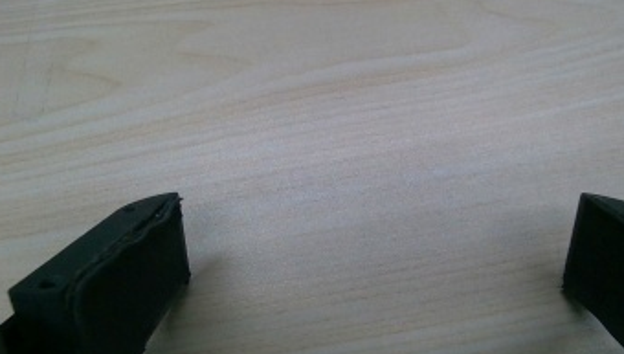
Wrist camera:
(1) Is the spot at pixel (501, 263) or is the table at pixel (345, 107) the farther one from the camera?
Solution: table at pixel (345, 107)
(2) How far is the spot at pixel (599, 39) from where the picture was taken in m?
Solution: 0.14
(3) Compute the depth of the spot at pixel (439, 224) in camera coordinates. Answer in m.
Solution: 0.11
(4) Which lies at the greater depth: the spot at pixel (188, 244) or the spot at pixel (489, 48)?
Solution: spot at pixel (489, 48)
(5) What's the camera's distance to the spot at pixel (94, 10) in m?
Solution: 0.16
